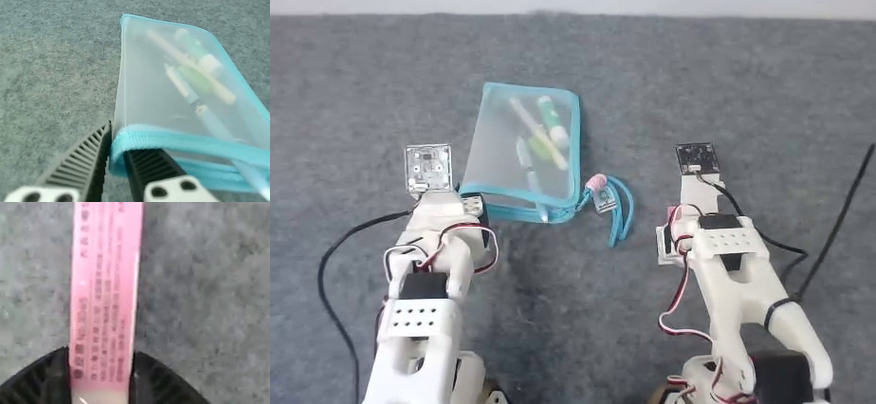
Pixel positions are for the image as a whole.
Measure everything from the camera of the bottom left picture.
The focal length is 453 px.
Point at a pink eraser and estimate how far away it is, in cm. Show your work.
Position in the image: (106, 274)
Opposite edges: (69, 294), (136, 297)
Size in the image = sqrt((136 - 69)**2 + (297 - 294)**2) = 67 px
Actual size ~ 1.7 cm
Distance from the camera = focal length * actual size / size in the image = 453 * 1.7 / 67 = 11.5 cm
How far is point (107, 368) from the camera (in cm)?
11.7
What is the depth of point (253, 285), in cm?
12.1
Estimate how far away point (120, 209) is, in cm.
10.6
